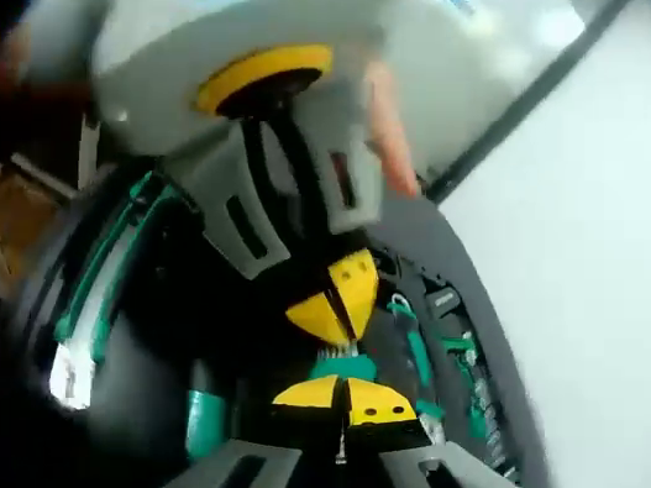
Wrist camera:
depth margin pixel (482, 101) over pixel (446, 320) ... 354 millimeters
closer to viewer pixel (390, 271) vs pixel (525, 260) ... pixel (390, 271)
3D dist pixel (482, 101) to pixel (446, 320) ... 706 millimeters
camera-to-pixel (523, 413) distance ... 229 millimeters
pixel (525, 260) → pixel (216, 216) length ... 613 millimeters
